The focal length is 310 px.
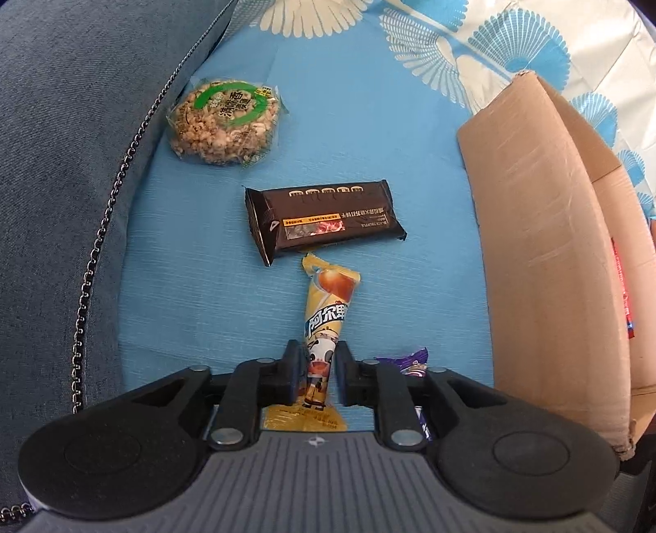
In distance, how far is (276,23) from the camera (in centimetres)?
25.4

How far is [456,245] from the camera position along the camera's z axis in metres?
0.26

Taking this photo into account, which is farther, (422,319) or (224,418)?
(422,319)

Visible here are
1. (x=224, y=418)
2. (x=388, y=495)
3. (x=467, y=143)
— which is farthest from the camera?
(x=467, y=143)

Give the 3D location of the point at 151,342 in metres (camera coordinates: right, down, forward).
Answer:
(-0.101, 0.041, 0.162)

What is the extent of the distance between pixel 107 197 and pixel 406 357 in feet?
0.72

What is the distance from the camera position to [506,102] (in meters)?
0.23

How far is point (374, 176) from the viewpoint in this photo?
24.9 cm

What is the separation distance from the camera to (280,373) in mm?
100

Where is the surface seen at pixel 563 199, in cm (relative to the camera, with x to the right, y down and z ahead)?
(18.7, -5.8, 17.3)

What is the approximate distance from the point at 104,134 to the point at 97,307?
9.1 centimetres

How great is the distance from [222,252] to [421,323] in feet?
0.50

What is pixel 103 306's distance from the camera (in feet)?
0.46

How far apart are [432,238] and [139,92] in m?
0.25

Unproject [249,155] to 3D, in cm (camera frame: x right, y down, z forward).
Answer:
(-5.0, -8.5, 20.2)

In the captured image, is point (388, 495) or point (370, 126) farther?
point (370, 126)

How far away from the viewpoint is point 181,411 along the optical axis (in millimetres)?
65

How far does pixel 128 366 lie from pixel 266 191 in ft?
0.47

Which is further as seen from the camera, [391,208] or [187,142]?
[391,208]

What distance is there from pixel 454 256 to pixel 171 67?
0.918 feet

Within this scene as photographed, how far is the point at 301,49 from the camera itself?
27.0 centimetres

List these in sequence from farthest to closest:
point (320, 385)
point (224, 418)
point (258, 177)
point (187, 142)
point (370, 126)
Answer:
point (370, 126)
point (258, 177)
point (187, 142)
point (320, 385)
point (224, 418)

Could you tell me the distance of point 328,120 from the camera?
0.25 metres
